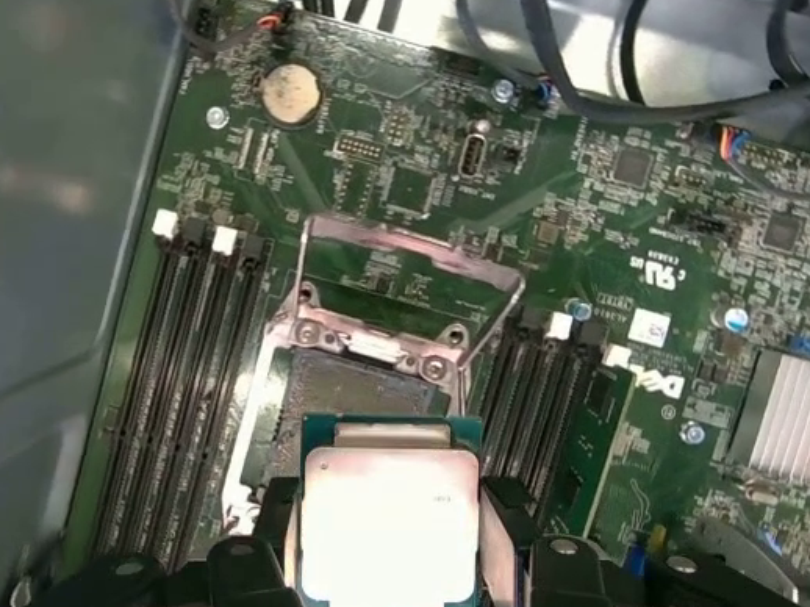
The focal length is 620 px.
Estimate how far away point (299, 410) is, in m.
0.223
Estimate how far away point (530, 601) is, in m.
0.093
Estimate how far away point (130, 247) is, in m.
0.222
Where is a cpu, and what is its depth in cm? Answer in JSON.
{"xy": [390, 529], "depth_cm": 15.1}
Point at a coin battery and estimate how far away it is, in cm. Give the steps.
Location: (291, 93)
Endpoints: (282, 64), (298, 122)
Apparent size = √((298 − 282)² + (122 − 64)²) = 60 px
Actual size ≈ 2.1 cm
Distance from the camera = focal length × actual size / apparent size = 620 × 2.1 / 60 = 21.7 cm
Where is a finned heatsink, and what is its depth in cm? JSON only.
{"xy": [804, 421], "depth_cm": 21.4}
